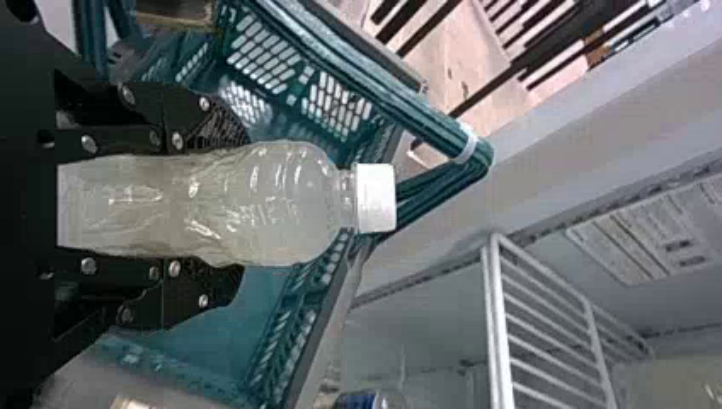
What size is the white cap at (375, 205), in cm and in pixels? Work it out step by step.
Actual span ≈ 3.0 cm
Edges: (374, 163), (377, 230)
Span in the image = sqrt((377 - 374)^2 + (230 - 163)^2) = 67 px
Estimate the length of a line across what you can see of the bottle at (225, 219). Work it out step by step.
Actual span ≈ 4.6 cm
Edges: (224, 150), (227, 262)
Span in the image = sqrt((227 - 224)^2 + (262 - 150)^2) = 112 px
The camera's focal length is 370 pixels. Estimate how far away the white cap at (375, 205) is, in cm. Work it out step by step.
Distance from the camera = focal length * actual span / span in the image = 370 * 3.0 / 67 = 16.6 cm
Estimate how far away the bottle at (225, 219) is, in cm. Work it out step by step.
Distance from the camera = focal length * actual span / span in the image = 370 * 4.6 / 112 = 15.2 cm
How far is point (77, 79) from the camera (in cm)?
10.3
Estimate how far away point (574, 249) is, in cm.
34.4
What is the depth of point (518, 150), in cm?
26.5
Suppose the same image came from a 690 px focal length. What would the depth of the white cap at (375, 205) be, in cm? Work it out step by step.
Distance from the camera = focal length * actual span / span in the image = 690 * 3.0 / 67 = 30.9 cm
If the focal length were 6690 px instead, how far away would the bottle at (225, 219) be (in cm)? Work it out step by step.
Distance from the camera = focal length * actual span / span in the image = 6690 * 4.6 / 112 = 274.8 cm
